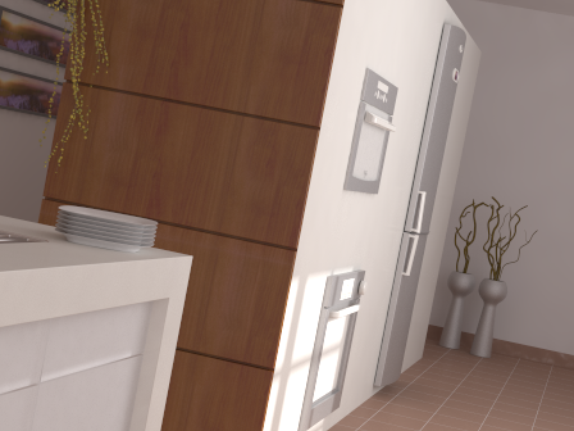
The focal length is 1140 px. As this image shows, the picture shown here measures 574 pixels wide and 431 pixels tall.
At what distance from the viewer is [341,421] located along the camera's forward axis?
4995 mm

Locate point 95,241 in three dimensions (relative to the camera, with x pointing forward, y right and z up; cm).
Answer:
(266, -43, -6)

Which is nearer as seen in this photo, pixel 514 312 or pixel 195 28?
pixel 195 28

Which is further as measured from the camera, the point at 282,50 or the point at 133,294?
the point at 282,50

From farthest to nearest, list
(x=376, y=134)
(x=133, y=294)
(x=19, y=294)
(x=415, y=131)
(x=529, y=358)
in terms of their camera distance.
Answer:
(x=529, y=358) → (x=415, y=131) → (x=376, y=134) → (x=133, y=294) → (x=19, y=294)

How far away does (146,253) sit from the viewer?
274 centimetres

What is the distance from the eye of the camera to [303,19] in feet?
12.2

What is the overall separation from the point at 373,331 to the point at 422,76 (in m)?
1.23

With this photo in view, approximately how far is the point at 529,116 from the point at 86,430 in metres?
6.11

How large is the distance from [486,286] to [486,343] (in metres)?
0.40

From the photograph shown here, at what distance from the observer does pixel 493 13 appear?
8202mm

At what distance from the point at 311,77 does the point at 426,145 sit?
2.01 m

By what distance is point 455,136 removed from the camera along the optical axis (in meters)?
6.79

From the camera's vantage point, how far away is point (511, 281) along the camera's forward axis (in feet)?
26.8

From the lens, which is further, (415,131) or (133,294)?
(415,131)

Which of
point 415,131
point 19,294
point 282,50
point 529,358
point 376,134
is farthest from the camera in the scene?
point 529,358

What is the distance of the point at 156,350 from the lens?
2.79 m

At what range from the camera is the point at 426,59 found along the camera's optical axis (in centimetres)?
532

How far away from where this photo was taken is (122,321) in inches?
104

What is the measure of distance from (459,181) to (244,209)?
4.73 m

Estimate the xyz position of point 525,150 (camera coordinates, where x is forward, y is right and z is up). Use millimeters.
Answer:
(8132, 1732, 472)

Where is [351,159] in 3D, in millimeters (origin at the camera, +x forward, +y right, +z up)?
(4183, 239, 205)

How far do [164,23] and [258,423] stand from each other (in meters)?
1.35
